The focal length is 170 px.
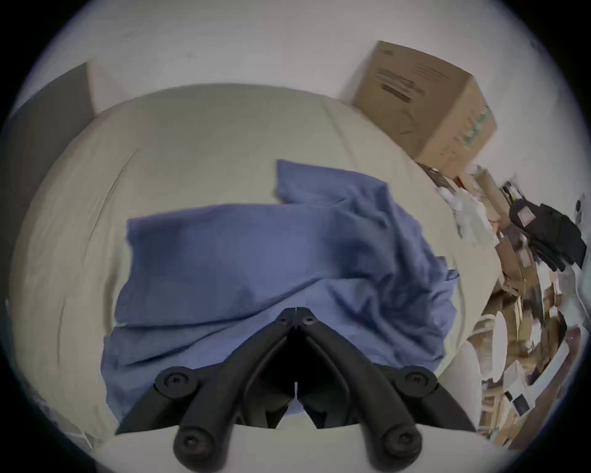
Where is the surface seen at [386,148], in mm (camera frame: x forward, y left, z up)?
(522, -326, 317)

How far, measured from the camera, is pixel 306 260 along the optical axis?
20.9cm

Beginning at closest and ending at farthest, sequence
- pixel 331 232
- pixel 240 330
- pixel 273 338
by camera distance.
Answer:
pixel 273 338
pixel 240 330
pixel 331 232

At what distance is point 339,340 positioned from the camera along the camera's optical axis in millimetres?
70

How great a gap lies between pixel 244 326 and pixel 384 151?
61.7 centimetres

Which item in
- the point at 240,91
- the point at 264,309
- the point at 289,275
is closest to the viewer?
the point at 264,309

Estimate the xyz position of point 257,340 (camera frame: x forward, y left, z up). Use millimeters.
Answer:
(73, 18, -49)

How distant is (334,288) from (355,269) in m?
0.041

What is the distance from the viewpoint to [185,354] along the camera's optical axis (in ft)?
0.398

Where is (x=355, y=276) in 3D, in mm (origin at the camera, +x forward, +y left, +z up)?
(214, -78, -50)

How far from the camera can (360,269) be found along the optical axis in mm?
213

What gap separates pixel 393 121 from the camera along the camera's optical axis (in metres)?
0.626

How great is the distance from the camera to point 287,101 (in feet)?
1.750

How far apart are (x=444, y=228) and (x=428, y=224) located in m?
0.094

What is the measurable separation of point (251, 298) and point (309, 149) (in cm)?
33.0

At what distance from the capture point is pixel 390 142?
59.0cm

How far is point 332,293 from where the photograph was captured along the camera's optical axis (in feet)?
0.638

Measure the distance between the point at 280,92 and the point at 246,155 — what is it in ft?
1.920

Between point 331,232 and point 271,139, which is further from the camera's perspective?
point 271,139

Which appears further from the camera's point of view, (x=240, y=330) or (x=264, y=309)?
(x=264, y=309)

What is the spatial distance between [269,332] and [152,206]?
24.2 centimetres

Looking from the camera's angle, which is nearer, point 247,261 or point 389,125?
point 247,261

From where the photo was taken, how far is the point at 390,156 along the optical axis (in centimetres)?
48.6
